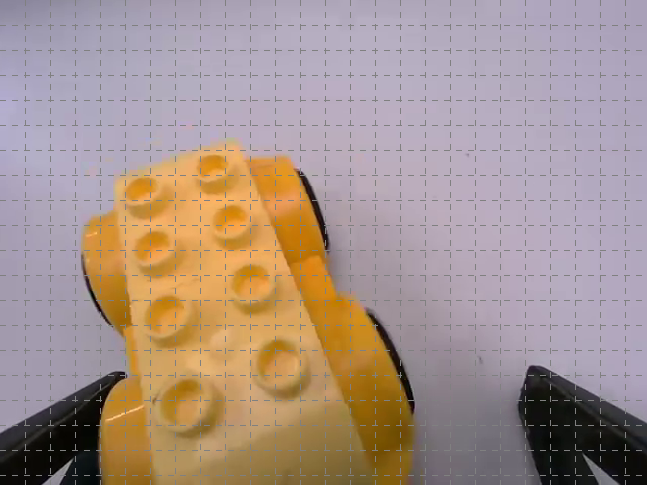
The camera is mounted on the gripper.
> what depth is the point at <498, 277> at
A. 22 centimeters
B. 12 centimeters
B.
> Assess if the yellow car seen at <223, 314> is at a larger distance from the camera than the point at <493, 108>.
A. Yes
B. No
B.
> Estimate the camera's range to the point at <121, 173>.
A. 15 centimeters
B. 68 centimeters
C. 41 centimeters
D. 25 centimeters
A.
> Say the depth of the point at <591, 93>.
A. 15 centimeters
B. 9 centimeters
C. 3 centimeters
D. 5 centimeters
A.
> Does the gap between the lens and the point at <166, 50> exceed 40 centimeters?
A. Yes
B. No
B.
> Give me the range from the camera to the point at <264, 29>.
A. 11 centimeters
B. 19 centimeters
B.
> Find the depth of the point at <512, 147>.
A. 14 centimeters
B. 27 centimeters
A.
